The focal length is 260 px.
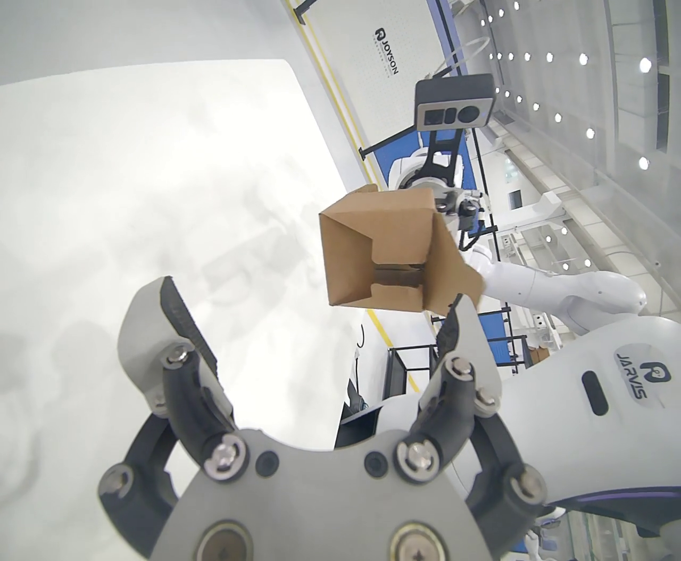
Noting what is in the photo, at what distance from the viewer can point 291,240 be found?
461 mm

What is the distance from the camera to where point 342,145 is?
2.601 metres

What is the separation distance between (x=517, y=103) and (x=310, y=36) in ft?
18.872

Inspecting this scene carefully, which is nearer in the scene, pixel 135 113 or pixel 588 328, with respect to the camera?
pixel 135 113

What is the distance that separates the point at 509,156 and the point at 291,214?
709.1cm

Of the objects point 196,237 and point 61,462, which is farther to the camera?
point 196,237

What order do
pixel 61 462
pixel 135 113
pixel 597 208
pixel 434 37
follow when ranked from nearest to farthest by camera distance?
1. pixel 61 462
2. pixel 135 113
3. pixel 434 37
4. pixel 597 208

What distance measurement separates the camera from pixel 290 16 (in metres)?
2.175

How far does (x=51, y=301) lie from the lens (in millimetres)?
173

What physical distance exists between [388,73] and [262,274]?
2913mm

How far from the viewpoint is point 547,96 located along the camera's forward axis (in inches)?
183.09

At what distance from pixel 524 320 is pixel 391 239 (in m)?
4.788

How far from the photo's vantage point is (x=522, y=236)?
521.3 centimetres

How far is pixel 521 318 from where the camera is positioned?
3.807m

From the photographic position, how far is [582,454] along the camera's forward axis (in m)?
0.318

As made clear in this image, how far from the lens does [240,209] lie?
36.3cm

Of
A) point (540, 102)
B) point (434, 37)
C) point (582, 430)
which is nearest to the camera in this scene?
point (582, 430)

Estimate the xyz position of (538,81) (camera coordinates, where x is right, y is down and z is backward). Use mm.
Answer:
(4316, -4127, -4695)

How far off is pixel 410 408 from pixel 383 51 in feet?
9.811

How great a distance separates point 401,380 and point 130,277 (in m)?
2.508

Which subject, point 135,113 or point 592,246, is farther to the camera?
point 592,246

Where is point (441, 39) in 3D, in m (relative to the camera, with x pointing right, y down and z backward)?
(1.027, -2.167, -2.088)

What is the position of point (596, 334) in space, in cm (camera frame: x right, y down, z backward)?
(45.5, 8.3, -39.6)
